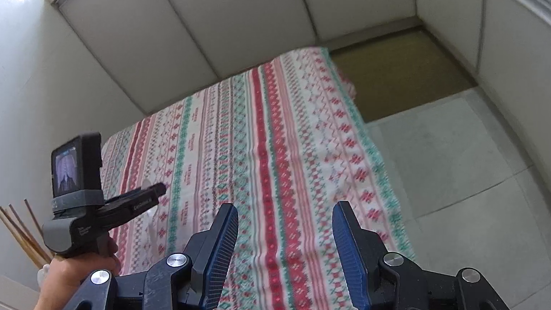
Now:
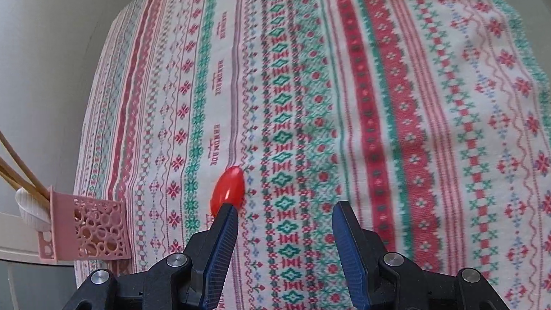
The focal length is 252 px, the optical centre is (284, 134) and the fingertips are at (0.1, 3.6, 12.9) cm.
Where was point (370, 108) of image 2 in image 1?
[272, 238]
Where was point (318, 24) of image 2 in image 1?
[246, 182]
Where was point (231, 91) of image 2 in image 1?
[193, 223]
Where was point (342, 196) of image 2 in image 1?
[255, 287]
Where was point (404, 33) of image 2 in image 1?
[298, 188]
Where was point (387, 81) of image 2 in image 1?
[284, 220]
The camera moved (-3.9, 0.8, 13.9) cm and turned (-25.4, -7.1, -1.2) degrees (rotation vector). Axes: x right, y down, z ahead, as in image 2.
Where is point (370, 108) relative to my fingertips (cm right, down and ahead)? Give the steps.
In image 1: (272, 238)
Lens distortion: too large to triangulate
Depth ≈ 16.9 cm
Right of the camera ≈ 6.0 cm
Down from the camera ≈ -1.9 cm
From the fingertips = (right, down, depth) - fingertips = (6.0, -1.9, 16.9) - (0.1, 3.6, 12.9) = (5.9, -5.5, 4.0) cm
Would the fingertips close on that exact spot? no
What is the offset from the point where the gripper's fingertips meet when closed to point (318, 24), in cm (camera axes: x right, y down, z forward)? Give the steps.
In image 1: (246, 182)
Lens distortion: too large to triangulate
Depth ≈ 20.4 cm
Right of the camera ≈ 2.9 cm
Down from the camera ≈ -9.7 cm
From the fingertips = (right, down, depth) - fingertips = (2.9, -9.7, 20.4) - (0.1, 3.6, 12.9) = (2.8, -13.3, 7.5) cm
Would the fingertips close on that exact spot? no
